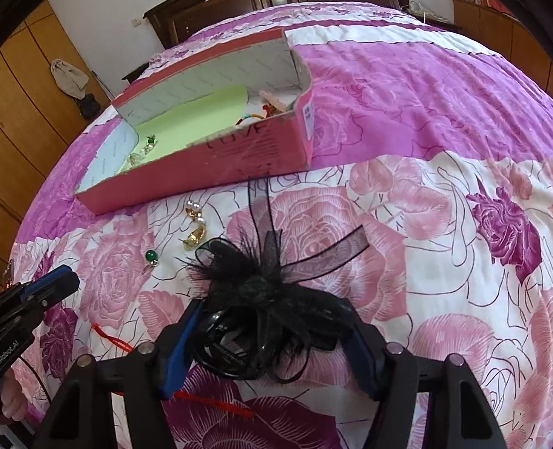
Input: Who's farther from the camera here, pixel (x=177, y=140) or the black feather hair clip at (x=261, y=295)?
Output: pixel (x=177, y=140)
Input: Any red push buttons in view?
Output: no
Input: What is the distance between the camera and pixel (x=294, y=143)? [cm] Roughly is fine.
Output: 15 cm
